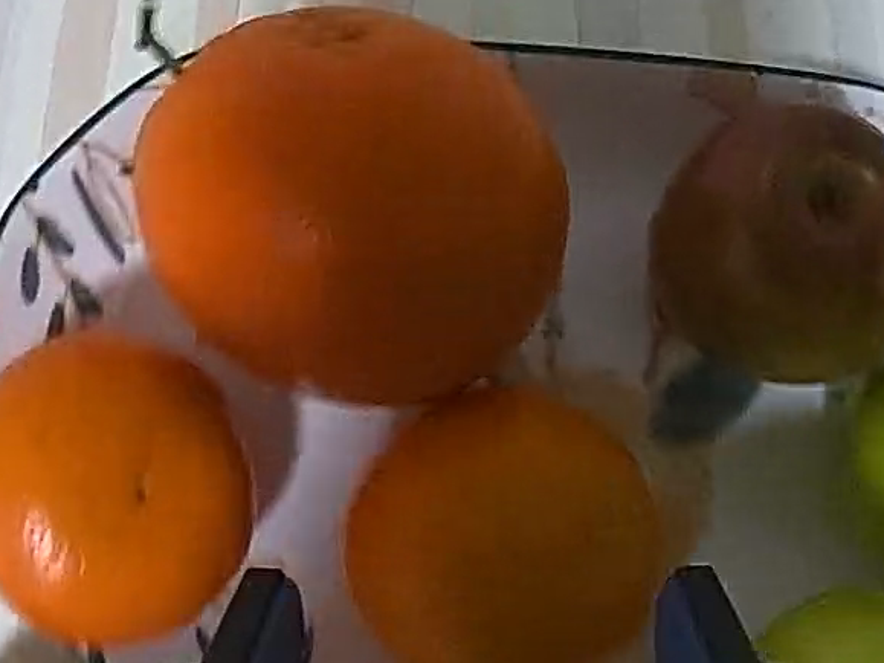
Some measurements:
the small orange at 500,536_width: 0.059 meters.
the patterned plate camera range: 0.223 meters.
